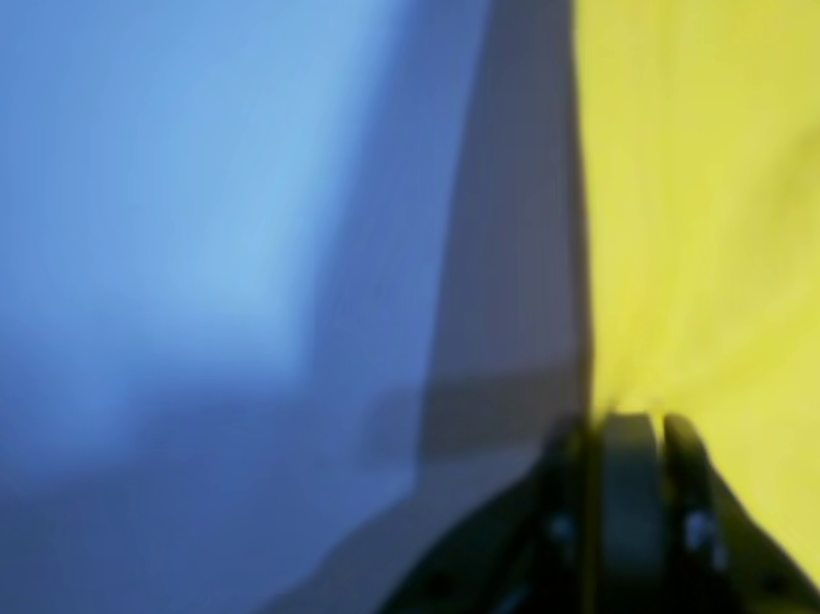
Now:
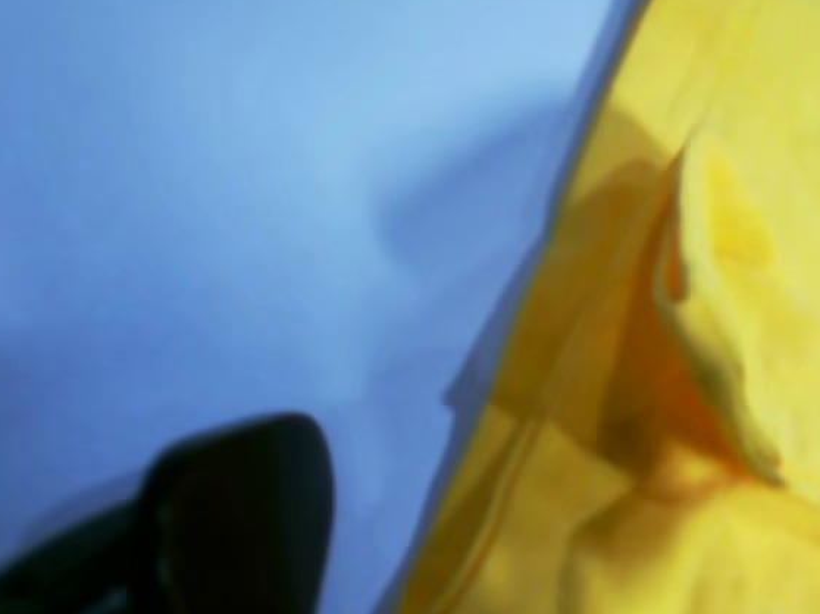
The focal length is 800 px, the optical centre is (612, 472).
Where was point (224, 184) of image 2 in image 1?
out of view
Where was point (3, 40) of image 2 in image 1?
out of view
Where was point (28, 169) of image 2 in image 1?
out of view
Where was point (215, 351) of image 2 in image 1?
out of view
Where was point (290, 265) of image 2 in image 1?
out of view
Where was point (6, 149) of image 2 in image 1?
out of view
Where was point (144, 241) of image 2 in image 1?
out of view
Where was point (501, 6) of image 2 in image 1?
out of view
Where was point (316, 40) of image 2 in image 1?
out of view
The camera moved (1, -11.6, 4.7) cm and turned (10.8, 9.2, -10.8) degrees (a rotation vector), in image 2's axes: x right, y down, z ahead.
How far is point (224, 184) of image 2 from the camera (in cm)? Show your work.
In image 1: out of view, so can't triangulate
Depth ≈ 12.6 cm
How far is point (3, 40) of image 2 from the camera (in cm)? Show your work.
In image 1: out of view, so can't triangulate
Depth ≈ 11.6 cm
